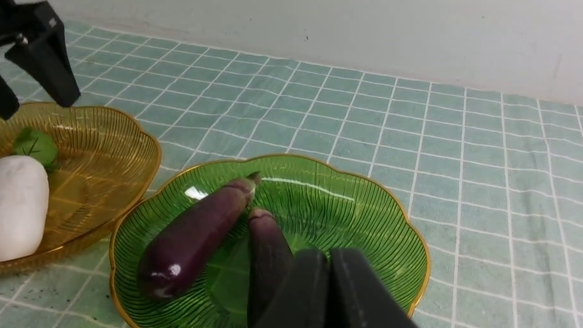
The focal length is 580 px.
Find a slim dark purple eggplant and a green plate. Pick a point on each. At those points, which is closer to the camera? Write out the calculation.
Slim dark purple eggplant: at (177, 253), depth ≈ 43.6 cm
Green plate: at (336, 210), depth ≈ 54.1 cm
Comparison: 43.6 < 54.1
Closer: slim dark purple eggplant
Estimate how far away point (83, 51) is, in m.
0.832
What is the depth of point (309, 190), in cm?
54.6
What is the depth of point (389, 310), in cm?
8.9
